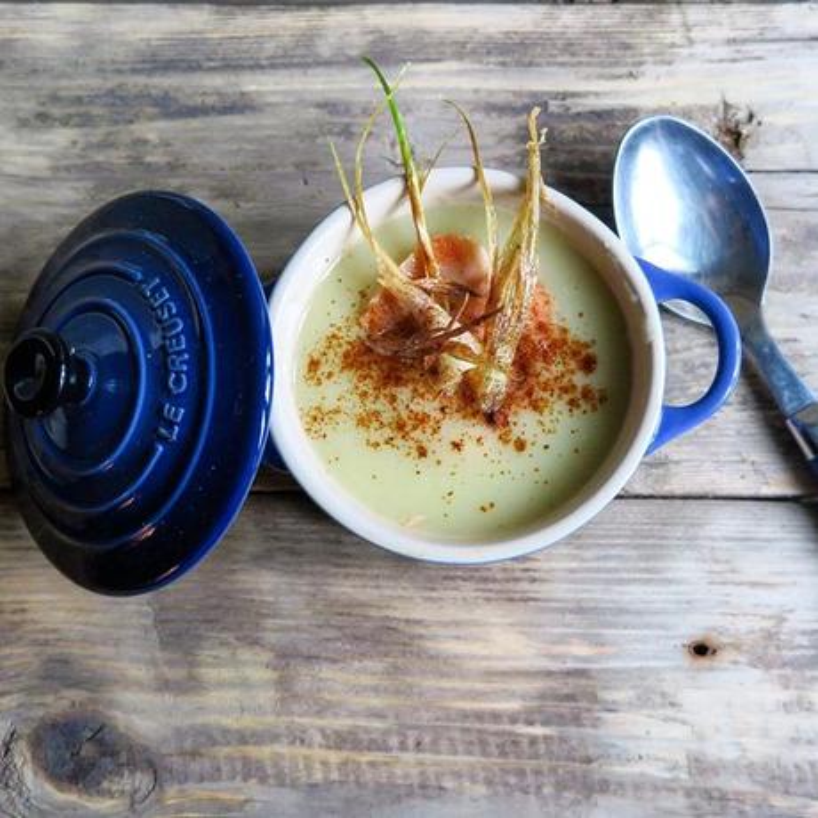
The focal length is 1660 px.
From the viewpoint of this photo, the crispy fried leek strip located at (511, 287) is 418 mm away.
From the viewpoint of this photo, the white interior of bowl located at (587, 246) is 433 mm away.
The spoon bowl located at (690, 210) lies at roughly 463 mm from the camera.
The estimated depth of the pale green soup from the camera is 425 mm.
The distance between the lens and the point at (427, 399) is 429 mm.
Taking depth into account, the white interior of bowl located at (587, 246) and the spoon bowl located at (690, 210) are 46 mm apart.
